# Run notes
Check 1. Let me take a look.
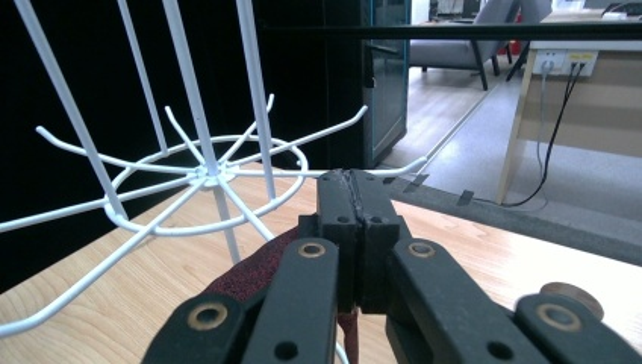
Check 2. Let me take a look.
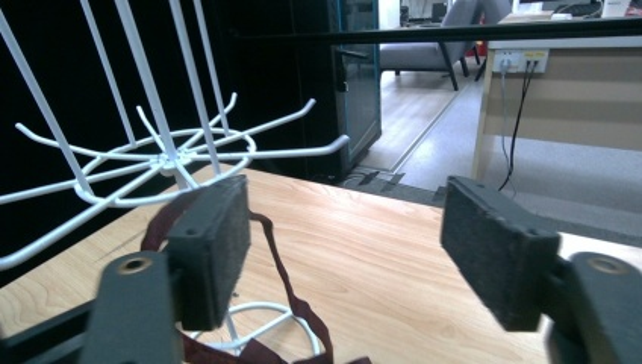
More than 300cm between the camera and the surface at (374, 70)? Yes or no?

no

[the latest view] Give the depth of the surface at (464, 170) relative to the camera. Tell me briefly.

Roughly 176cm from the viewpoint.

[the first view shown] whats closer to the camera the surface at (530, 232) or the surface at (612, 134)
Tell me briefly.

Looks like the surface at (612, 134).

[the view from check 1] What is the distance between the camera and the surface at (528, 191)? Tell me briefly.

Approximately 154cm.

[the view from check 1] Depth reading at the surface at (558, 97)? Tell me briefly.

116cm.

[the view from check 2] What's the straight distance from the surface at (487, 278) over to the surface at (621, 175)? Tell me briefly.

I get 205cm.

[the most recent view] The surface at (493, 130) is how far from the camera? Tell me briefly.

Roughly 135cm.

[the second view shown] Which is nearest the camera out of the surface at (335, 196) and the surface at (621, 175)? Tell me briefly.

I'd say the surface at (335, 196).

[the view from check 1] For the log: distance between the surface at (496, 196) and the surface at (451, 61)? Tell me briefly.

165cm

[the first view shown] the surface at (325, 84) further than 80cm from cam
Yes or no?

yes

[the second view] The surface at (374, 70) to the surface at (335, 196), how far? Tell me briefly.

That's roughly 160cm.

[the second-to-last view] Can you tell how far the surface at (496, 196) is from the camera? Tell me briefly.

153cm.

